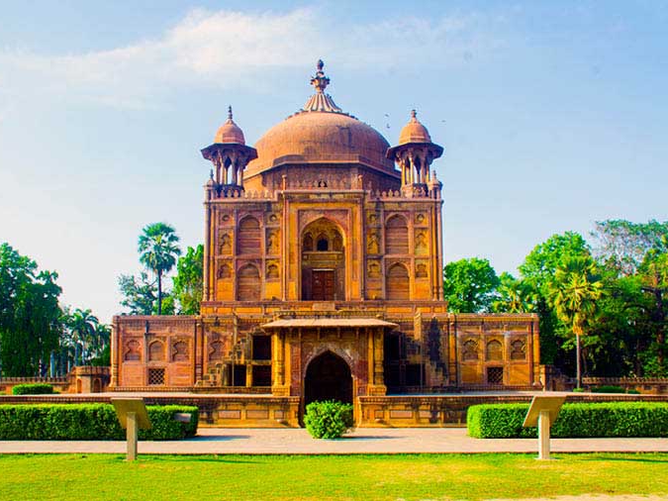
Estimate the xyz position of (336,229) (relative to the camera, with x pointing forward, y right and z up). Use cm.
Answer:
(4835, 18, 127)

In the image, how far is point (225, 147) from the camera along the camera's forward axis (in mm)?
49497

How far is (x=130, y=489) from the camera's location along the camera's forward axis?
16.6 m

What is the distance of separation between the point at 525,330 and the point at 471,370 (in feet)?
12.2

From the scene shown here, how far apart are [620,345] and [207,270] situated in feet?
98.0

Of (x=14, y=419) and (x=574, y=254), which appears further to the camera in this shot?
(x=574, y=254)

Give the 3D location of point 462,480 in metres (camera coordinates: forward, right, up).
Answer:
(17.98, 2.85, -5.10)

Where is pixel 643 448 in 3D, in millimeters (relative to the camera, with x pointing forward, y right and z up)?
(23735, 9038, -5761)

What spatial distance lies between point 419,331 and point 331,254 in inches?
307

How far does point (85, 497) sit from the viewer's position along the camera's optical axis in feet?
51.1

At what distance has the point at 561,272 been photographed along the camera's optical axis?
53.7 meters

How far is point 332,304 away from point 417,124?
45.7 feet

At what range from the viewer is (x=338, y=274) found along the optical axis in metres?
48.2

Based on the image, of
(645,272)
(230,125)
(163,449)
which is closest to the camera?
(163,449)

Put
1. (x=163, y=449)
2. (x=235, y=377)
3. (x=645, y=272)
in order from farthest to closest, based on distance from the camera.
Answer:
(x=645, y=272), (x=235, y=377), (x=163, y=449)

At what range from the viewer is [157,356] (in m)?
44.5

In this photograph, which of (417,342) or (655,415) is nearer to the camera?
(655,415)

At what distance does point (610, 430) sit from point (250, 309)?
78.0 ft

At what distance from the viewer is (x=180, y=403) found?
109 feet

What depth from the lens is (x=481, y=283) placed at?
6550cm

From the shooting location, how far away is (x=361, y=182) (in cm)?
4806

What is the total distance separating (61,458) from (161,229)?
43970 mm
